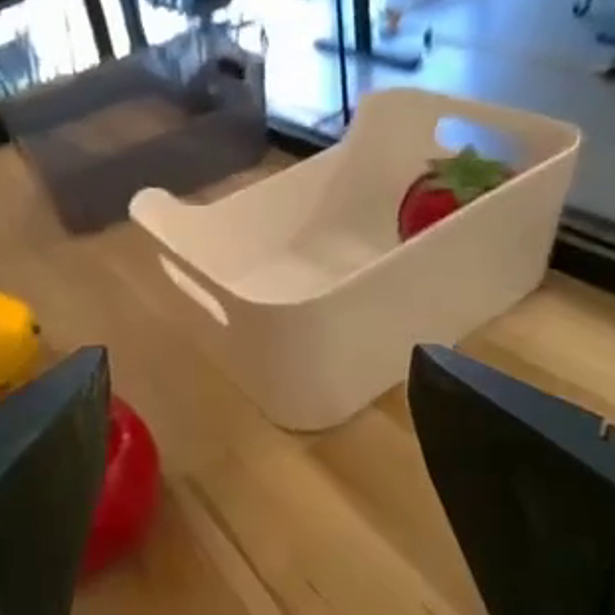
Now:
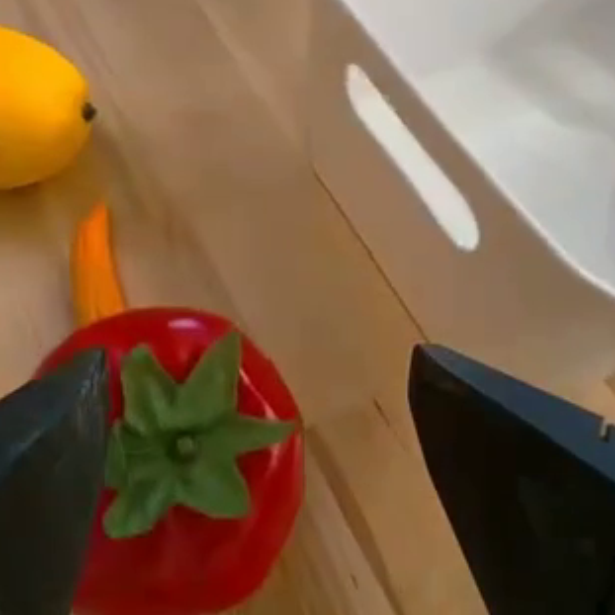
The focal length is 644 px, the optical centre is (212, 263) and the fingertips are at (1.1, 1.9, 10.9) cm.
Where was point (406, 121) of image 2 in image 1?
[183, 271]
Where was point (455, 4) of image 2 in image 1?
[243, 227]
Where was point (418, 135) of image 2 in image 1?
[185, 271]
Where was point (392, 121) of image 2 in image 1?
[181, 275]
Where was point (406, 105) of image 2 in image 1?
[176, 260]
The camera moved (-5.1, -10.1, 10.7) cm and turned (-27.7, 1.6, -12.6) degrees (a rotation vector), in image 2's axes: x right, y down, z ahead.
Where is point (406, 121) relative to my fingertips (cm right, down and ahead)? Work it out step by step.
Match in image 1: (183, 271)
Lens distortion: small
Without the rotation = (183, 271) rotated by (27.7, -1.6, 12.6) degrees = (197, -72)
Shift in x = 197 - 406 = -209 px
Pixels from centre = 197 - 212 = -15 px
Depth = (focal length × move right - pixels from centre × move ahead) / shift = (644 × (-5.1) - (-15) × 10.7) / (-209) = (-3284.4 - (-160.5)) / (-209) = -3123.9 / (-209) = 14.9 cm
Right of the camera = (x - centre x) × depth / focal length = (406 - 212) × 14.9 / 644 = 4.5 cm
Down from the camera = (y - centre y) × depth / focal length = (121 - 263) × 14.9 / 644 = -3.3 cm
From the fingertips = (right, down, depth) - fingertips = (4.5, -3.3, 14.9) - (1.1, 1.9, 10.9) = (3.4, -5.2, 4.0) cm
Would the fingertips close on that exact spot? no
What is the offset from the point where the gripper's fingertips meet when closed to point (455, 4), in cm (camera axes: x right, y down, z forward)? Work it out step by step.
Match in image 1: (243, 227)
Lens distortion: small
Without the rotation = (243, 227) rotated by (27.7, -1.6, 12.6) degrees = (275, -112)
Shift in x = 275 - 455 = -180 px
Pixels from centre = 275 - 212 = 63 px
Depth = (focal length × move right - pixels from centre × move ahead) / shift = (644 × (-5.1) - 63 × 10.7) / (-180) = (-3284.4 - 674.1) / (-180) = -3958.5 / (-180) = 22.0 cm
Right of the camera ≈ 8.4 cm
Down from the camera ≈ -8.9 cm
From the fingertips = (right, down, depth) - fingertips = (8.4, -8.9, 22.0) - (1.1, 1.9, 10.9) = (7.3, -10.8, 11.1) cm
Would the fingertips close on that exact spot? no
